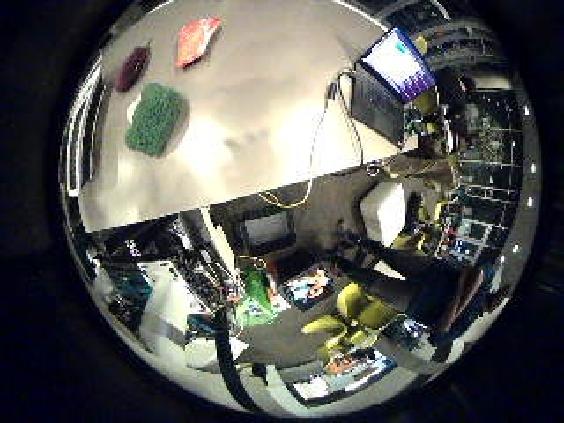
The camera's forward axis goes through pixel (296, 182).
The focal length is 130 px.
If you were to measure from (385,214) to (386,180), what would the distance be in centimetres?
67.8

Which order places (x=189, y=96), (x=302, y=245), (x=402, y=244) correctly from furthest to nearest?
(x=402, y=244) → (x=302, y=245) → (x=189, y=96)

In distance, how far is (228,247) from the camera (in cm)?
76.3

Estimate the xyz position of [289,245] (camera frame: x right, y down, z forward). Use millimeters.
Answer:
(-69, 510, 924)

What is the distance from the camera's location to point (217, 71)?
0.758 feet

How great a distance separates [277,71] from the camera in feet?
0.952

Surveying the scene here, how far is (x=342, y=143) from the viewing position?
1.274 feet

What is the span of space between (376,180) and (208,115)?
1.711m

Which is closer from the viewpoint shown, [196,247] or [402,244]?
[196,247]

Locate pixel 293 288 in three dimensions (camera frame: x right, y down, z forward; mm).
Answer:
(-51, 990, 968)

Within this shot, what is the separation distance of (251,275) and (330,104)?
1.267 metres

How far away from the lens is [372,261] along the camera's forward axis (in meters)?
1.637

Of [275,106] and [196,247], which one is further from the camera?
[196,247]

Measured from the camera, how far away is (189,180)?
9.36 inches

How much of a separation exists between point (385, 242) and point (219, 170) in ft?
5.232

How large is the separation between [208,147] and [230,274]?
0.766 meters

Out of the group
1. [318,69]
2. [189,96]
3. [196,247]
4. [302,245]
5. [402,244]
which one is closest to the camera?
[189,96]

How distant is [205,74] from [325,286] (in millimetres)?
1634

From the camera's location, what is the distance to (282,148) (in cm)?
31.8

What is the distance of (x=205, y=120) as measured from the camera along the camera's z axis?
24.0cm

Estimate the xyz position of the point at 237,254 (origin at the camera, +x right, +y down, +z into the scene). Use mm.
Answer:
(-508, 629, 925)

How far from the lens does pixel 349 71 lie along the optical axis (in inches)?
14.92

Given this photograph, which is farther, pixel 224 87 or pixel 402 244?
pixel 402 244
